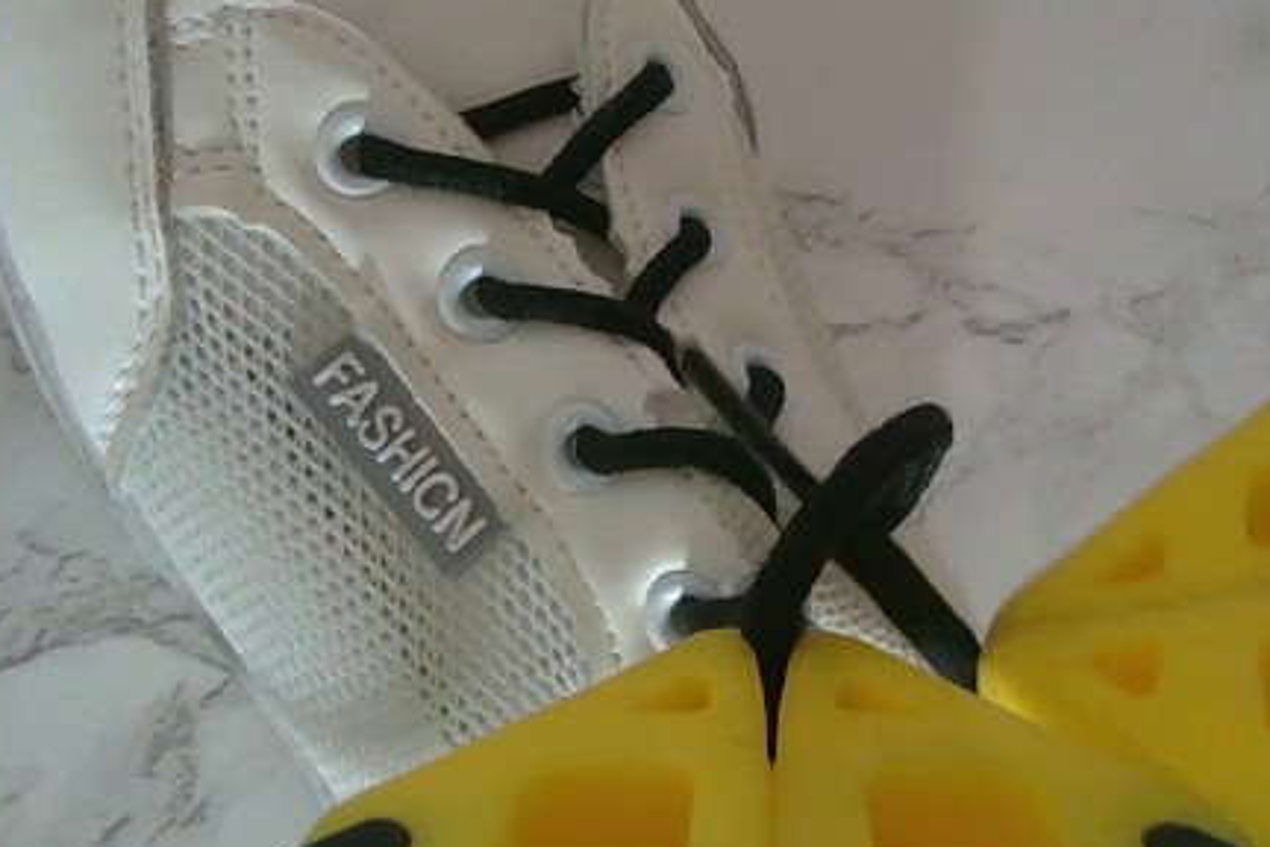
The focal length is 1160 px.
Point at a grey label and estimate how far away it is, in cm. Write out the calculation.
Pixel: (348, 389)
Endpoints: (323, 354), (484, 552)
Size in pixels = sqrt((484 - 323)**2 + (552 - 354)**2) = 255 px
True size ~ 2.6 cm
Depth = focal length * true size / size in pixels = 1160 * 2.6 / 255 = 11.8 cm
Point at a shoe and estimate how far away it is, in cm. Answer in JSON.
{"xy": [368, 183], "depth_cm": 12.0}
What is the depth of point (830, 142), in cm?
21.6
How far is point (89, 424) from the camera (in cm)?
12.4
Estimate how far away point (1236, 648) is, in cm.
7.8
